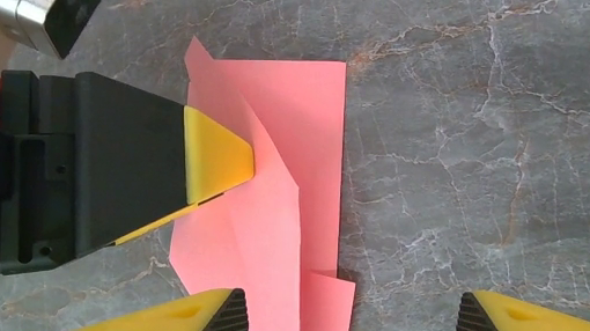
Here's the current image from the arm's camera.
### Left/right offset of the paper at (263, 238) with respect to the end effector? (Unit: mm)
Around 41 mm left.

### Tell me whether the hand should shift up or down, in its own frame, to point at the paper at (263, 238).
Move down.

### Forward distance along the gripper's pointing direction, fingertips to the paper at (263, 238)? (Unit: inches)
3.8 in along the approach axis.

